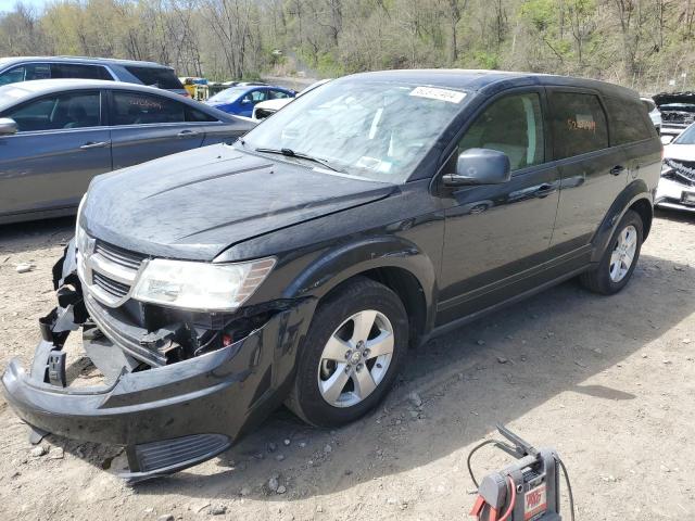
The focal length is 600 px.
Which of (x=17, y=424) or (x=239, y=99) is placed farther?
(x=239, y=99)

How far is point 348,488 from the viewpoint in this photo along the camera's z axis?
2.71 metres

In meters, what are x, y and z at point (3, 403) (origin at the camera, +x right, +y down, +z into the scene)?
(-1.82, 0.76, 3.21)

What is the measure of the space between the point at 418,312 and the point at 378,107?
1.27m

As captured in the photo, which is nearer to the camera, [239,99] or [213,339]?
[213,339]

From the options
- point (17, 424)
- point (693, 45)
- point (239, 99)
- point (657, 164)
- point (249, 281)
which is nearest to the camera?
point (249, 281)

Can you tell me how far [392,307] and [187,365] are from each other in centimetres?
111

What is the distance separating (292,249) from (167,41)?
6064 centimetres

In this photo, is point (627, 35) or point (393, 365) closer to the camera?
point (393, 365)

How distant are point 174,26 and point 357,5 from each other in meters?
18.6

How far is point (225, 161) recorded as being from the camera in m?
3.55

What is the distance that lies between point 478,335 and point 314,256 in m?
2.04

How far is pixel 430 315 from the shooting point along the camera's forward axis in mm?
3355

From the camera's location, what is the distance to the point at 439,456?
2.96 meters

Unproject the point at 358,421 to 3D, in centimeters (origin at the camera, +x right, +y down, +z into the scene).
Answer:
(6, 84, 316)

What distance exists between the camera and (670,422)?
11.1 feet

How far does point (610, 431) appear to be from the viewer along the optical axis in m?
3.25

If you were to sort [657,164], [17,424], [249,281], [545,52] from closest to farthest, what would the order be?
1. [249,281]
2. [17,424]
3. [657,164]
4. [545,52]

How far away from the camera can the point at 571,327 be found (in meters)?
4.57

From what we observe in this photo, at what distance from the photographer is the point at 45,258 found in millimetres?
5430

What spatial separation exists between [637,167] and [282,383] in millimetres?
3721

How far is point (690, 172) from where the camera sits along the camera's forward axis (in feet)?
25.9

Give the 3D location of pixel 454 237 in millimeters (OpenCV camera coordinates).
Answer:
(593, -129, 3348)
